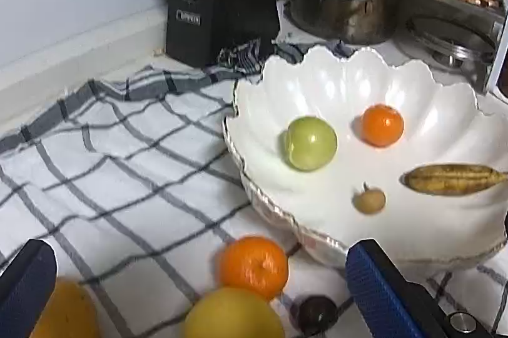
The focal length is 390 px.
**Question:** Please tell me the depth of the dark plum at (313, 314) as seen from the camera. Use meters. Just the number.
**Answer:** 0.221

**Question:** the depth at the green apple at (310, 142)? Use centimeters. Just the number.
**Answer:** 31.8

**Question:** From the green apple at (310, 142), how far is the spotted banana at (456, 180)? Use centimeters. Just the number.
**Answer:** 14.0

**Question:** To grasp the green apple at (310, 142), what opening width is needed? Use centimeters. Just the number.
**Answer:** 4.9

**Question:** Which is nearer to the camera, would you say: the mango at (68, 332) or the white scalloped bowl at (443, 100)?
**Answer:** mango

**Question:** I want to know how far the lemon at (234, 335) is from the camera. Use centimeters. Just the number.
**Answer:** 18.7

